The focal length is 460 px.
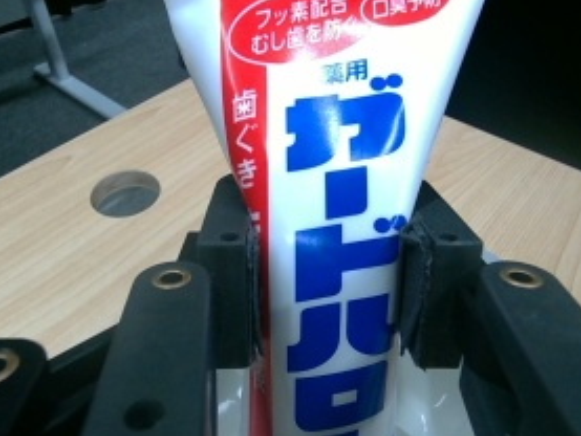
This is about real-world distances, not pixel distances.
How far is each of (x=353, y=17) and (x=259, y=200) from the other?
0.117ft

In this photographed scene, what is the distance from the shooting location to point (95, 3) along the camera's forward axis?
6.749ft

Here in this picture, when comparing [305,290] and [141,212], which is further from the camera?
[141,212]

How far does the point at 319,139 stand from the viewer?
8.2 centimetres

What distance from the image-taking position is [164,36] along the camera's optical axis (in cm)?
186.5

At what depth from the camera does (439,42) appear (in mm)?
80

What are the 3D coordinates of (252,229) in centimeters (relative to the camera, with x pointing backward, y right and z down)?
(-8.6, -0.7, 0.2)

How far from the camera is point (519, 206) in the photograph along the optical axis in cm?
33.6

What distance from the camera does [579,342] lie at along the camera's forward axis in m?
0.061

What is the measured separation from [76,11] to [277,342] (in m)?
2.344

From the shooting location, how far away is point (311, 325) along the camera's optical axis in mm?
89

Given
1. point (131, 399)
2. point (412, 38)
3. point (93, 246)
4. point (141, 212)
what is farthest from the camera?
point (141, 212)

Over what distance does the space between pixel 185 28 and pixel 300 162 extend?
3.1cm

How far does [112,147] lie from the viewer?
0.367m

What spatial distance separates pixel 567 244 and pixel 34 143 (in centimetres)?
143.0

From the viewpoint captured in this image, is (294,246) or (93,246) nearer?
(294,246)

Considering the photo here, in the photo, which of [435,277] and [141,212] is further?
[141,212]

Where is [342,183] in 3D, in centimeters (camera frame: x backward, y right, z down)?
(-8.4, 1.0, -0.6)

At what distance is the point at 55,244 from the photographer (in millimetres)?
297

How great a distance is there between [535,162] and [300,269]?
1.158ft

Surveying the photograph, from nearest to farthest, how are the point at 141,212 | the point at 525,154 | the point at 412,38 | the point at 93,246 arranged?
the point at 412,38
the point at 93,246
the point at 141,212
the point at 525,154

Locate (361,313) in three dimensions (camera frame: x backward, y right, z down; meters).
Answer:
(-0.090, 0.014, 0.019)

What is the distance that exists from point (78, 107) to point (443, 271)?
161.6 centimetres
